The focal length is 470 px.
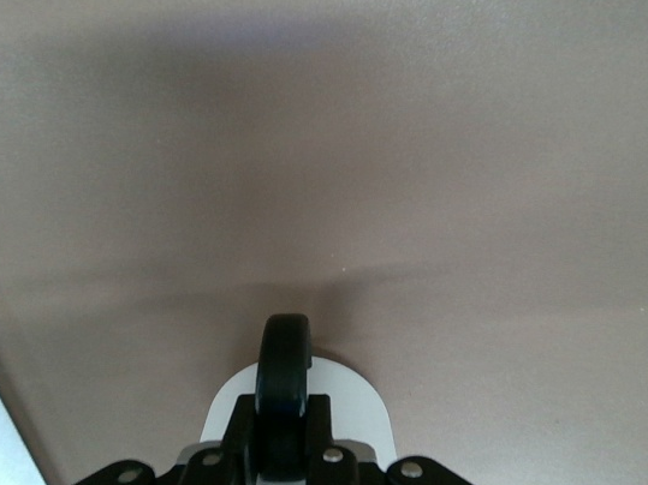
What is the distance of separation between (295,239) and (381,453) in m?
0.094

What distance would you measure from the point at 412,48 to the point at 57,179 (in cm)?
15.3

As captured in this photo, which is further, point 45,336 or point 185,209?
point 45,336

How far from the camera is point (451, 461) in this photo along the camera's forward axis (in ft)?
0.829

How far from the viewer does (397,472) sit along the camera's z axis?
10.8 centimetres

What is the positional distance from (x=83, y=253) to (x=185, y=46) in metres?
0.102

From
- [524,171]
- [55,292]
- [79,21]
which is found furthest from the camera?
[55,292]

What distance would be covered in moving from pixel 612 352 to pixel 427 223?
11.5 centimetres

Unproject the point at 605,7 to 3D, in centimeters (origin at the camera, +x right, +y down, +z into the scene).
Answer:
(9.9, -8.3, 16.6)

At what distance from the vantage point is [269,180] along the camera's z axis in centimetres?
19.2

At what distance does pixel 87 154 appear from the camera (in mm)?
188

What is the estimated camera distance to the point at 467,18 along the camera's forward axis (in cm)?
16.8

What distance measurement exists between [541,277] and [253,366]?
134 millimetres

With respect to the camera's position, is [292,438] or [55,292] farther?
[55,292]

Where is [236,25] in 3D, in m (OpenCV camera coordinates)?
(-0.032, -0.079, 0.169)

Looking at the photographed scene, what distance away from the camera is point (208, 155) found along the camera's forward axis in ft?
0.617

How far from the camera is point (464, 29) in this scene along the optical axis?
0.556 ft

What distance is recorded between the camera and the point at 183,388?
23.5 cm

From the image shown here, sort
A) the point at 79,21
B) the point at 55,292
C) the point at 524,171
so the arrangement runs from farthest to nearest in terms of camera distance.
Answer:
the point at 55,292 > the point at 524,171 > the point at 79,21

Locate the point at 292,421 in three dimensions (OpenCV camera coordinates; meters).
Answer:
(-0.009, 0.052, 0.133)

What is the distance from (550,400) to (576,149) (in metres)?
0.128

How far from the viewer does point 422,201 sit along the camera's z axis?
195 mm
